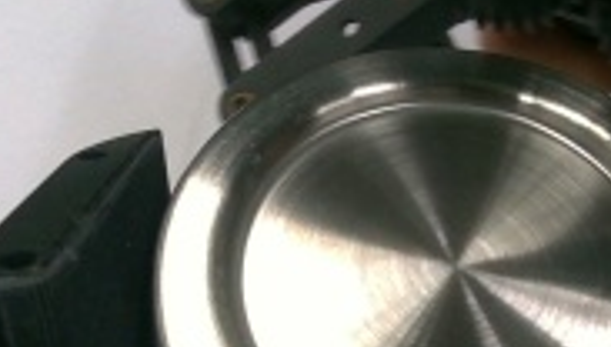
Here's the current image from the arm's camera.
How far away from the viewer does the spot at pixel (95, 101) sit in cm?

Depth: 31.1cm.

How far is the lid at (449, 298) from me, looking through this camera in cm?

8.1cm from the camera.

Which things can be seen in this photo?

A shiny round metal object, a black angular part, a dark mechanical frame and a pale surface are in view.

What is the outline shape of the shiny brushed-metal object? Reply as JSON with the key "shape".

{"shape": "round"}

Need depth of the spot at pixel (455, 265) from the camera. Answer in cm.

8.3cm from the camera.

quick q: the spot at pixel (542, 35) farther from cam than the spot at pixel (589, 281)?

yes

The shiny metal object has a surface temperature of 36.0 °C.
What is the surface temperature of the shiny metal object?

Its surface temperature is 36.0 °C.

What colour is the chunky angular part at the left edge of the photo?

It is black.

